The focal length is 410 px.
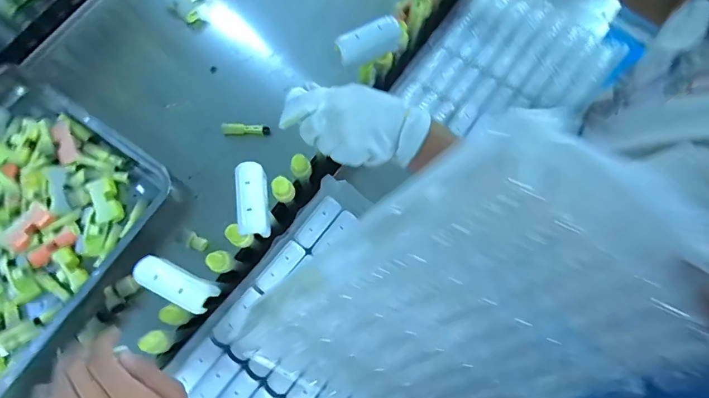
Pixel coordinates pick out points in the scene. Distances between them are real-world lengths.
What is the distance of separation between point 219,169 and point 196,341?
1.033 ft

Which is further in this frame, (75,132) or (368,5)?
(368,5)

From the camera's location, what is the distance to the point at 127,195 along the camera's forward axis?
27.01 inches

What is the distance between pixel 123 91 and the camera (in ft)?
3.120

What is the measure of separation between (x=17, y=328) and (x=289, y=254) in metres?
0.453

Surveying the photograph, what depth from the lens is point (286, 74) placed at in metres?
0.779

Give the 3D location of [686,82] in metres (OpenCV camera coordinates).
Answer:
(0.325, -0.114, 0.399)

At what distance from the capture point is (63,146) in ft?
2.263

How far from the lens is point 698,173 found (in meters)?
0.335

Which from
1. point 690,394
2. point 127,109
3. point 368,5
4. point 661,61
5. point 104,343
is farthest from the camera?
point 127,109

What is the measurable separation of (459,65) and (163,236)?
0.565 metres

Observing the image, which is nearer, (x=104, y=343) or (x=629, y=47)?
(x=104, y=343)

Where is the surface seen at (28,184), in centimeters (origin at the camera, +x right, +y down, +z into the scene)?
(-52.7, -2.3, 66.1)

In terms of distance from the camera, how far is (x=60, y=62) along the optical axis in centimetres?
85.3

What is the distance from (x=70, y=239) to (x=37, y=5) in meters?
0.440

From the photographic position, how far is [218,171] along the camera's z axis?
72.9 centimetres

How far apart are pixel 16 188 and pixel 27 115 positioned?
132 mm

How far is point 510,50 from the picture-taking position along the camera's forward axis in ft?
2.259

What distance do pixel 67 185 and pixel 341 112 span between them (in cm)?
52.5

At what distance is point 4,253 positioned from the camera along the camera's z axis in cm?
63.7

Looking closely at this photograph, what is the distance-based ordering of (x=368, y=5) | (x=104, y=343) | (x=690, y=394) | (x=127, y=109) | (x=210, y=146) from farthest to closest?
1. (x=127, y=109)
2. (x=368, y=5)
3. (x=210, y=146)
4. (x=104, y=343)
5. (x=690, y=394)

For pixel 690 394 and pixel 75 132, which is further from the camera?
pixel 75 132

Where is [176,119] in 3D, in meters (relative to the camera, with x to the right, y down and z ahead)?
(-0.315, -0.141, 0.724)
